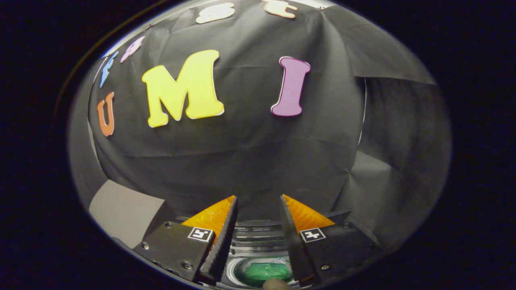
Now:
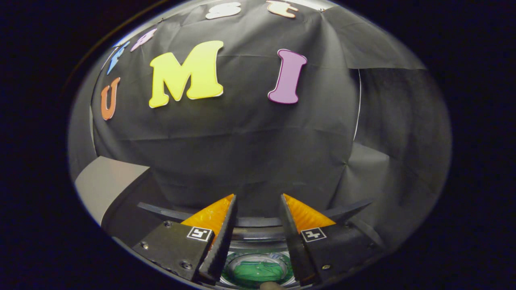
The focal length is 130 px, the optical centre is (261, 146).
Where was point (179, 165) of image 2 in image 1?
[188, 178]
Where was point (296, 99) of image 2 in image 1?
[299, 110]
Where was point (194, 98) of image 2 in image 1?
[194, 117]
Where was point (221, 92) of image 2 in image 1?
[222, 111]
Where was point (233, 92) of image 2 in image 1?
[234, 107]
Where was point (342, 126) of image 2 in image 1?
[346, 135]
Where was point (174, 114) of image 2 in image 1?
[176, 132]
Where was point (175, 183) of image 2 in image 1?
[185, 194]
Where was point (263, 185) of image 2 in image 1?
[269, 194]
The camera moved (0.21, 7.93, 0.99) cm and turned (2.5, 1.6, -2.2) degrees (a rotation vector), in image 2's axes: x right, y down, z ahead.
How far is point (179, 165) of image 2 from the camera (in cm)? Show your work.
Same point in image 1: (188, 178)
Lens distortion: too large to triangulate
Depth ≈ 46.6 cm
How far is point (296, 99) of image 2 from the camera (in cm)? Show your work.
Same point in image 1: (299, 110)
Lens distortion: too large to triangulate
Depth ≈ 42.3 cm
